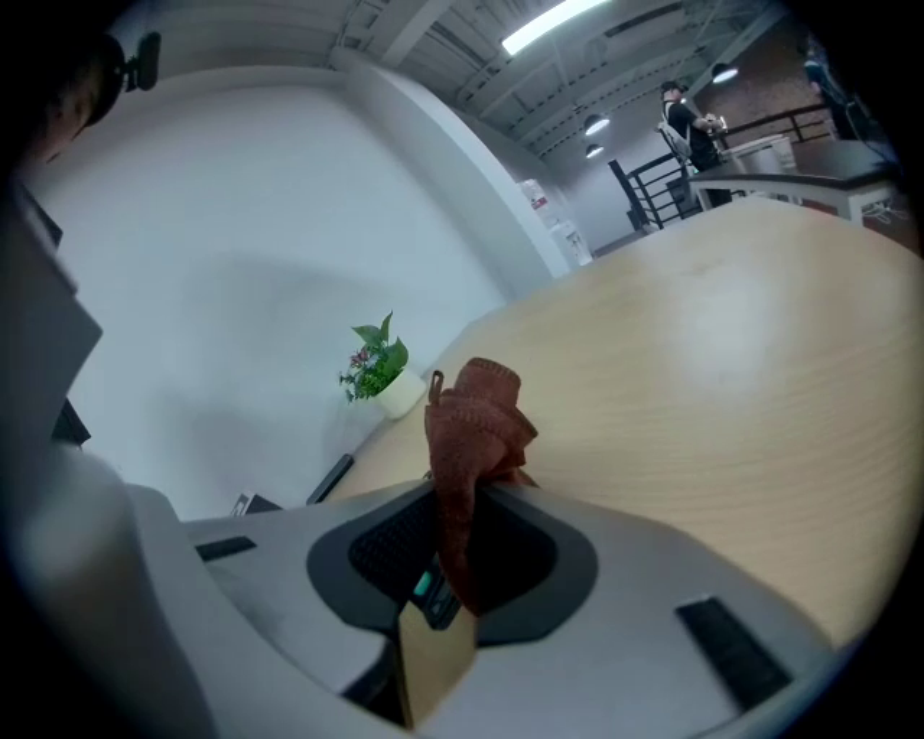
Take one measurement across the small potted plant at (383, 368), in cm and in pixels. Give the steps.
True size: about 15.7 cm
Endpoints: (346, 386), (407, 357)
Apparent size = sqrt((407 - 346)^2 + (386 - 357)^2) = 68 px
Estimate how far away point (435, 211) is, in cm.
97.5
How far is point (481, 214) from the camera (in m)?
1.034
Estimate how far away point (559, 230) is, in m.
1.493
